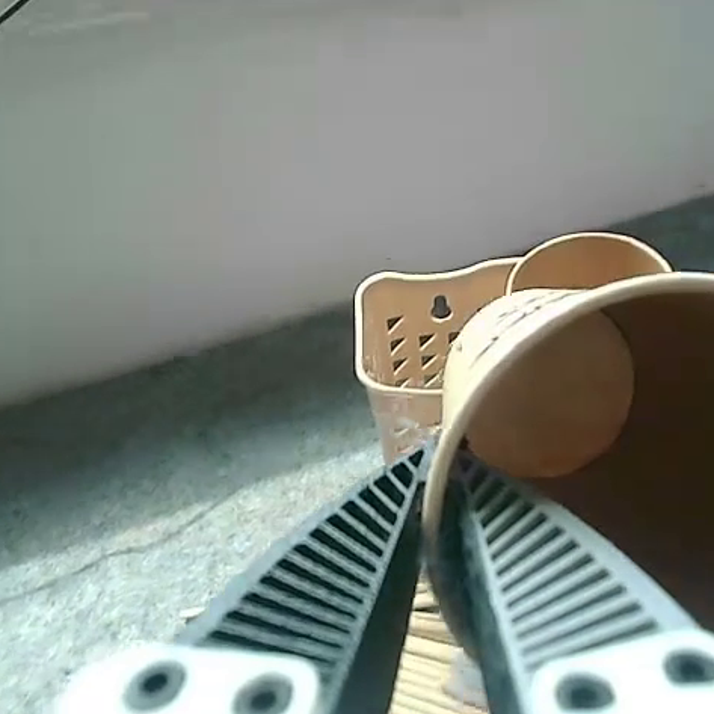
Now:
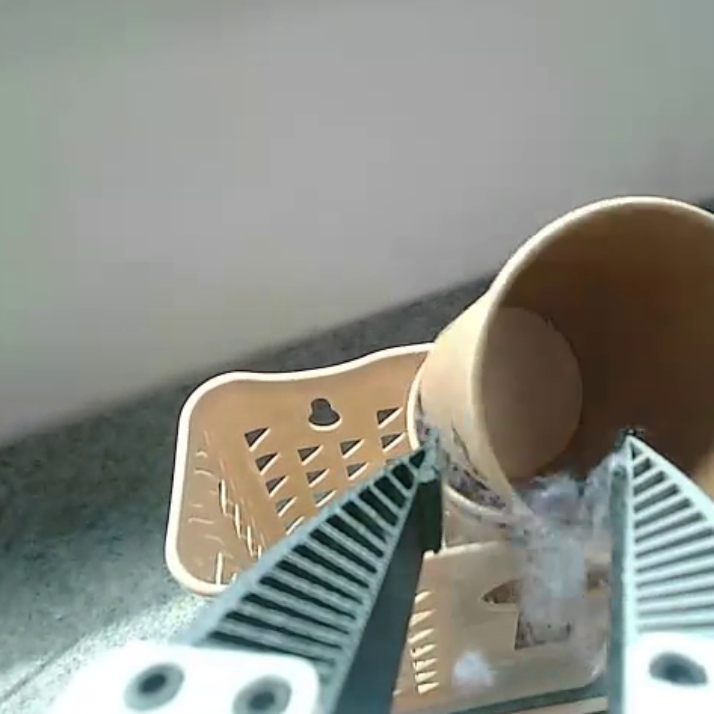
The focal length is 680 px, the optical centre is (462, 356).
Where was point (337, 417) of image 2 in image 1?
[449, 311]
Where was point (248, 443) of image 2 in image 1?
[388, 327]
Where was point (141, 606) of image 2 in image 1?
[283, 470]
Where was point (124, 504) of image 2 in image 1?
[265, 400]
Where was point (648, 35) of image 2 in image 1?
[686, 45]
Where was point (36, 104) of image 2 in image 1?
[233, 91]
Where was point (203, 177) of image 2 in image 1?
[338, 150]
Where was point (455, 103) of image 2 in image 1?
[529, 97]
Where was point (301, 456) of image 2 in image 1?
[420, 342]
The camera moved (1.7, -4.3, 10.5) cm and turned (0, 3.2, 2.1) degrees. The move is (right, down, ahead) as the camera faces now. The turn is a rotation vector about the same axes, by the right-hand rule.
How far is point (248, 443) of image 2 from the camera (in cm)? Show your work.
In image 1: (388, 327)
Lens distortion: small
Corrected for the turn = (388, 327) rotated by (0, -3.2, -2.1) degrees = (348, 330)
Disparity in y = 330 - 443 = -113 px
Pixels from centre = 330 - 356 = -26 px
Depth = (focal length * move down - pixels from centre * move ahead) / disparity = (680 * (-4.3) - (-26) * 10.5) / (-113) = (-2924 - (-273)) / (-113) = -2651 / (-113) = 23.5 cm
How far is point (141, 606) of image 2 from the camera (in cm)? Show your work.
In image 1: (283, 470)
Lens distortion: small
Corrected for the turn = (283, 470) rotated by (0, -3.2, -2.1) degrees = (246, 479)
Disparity in y = 479 - 606 = -127 px
Pixels from centre = 479 - 356 = 123 px
Depth = (focal length * move down - pixels from centre * move ahead) / disparity = (680 * (-4.3) - 123 * 10.5) / (-127) = (-2924 - 1291.5) / (-127) = -4215.5 / (-127) = 33.2 cm
